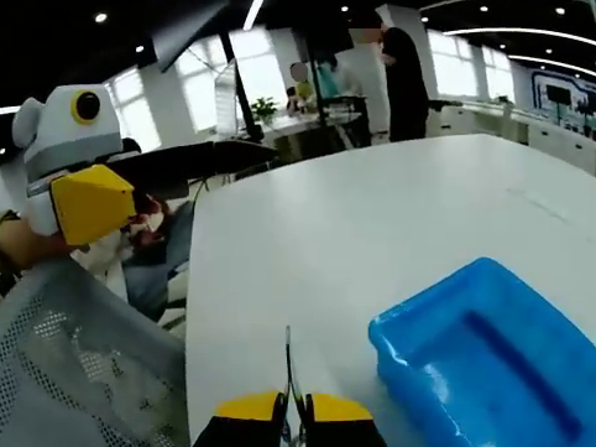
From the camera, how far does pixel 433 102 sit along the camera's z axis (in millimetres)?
2721

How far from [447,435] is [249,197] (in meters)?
0.527

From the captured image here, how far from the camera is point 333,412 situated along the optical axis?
0.073 m

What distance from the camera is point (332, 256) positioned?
0.972ft

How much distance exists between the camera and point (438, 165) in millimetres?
535

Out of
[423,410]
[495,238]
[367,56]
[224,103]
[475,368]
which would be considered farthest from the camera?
[367,56]

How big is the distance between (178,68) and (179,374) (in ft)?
14.115

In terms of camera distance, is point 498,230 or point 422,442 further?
point 498,230

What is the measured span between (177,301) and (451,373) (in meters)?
0.758

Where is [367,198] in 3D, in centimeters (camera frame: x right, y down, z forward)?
(11.5, -4.3, 42.4)

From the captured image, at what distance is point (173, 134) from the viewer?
356.7 cm

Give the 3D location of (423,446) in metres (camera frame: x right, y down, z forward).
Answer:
(0.078, 0.128, 0.100)

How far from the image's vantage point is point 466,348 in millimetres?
150

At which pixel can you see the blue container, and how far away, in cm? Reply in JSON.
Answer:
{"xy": [500, 375], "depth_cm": 12.0}

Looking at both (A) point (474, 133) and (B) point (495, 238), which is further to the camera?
(A) point (474, 133)

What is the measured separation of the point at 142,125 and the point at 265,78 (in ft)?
6.551

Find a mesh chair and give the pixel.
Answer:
[52, 381]

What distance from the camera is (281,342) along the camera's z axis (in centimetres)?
20.2

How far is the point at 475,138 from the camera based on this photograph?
792 millimetres
